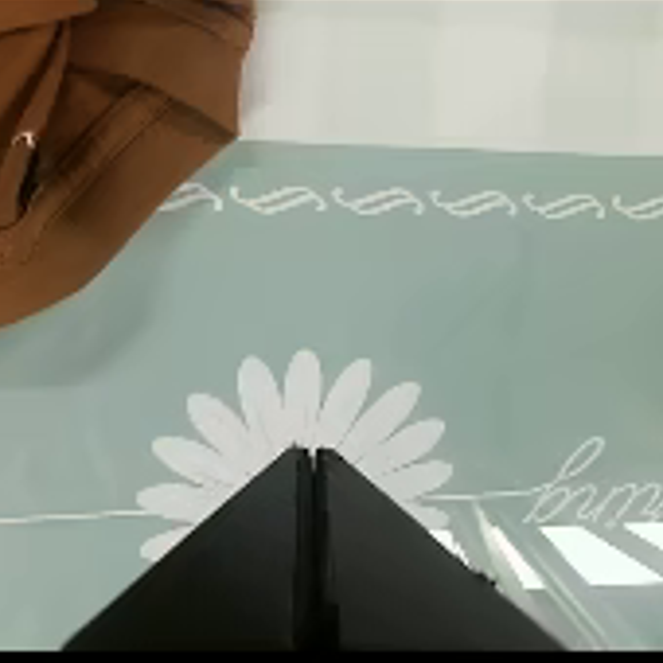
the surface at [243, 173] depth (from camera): 0.31 metres
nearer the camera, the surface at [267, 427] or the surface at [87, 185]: The surface at [87, 185]
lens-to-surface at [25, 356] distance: 0.31 metres
